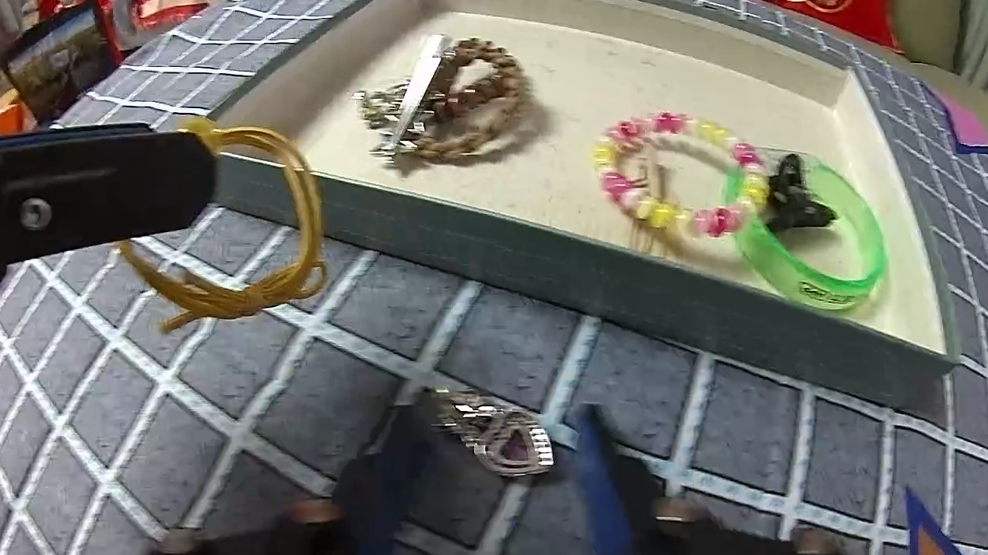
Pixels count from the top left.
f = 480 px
The silver heart pendant — how long is it in centimeters? Return JSON. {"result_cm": 3}
Width of the silver heart pendant greater than 4 cm? Return JSON. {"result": false}
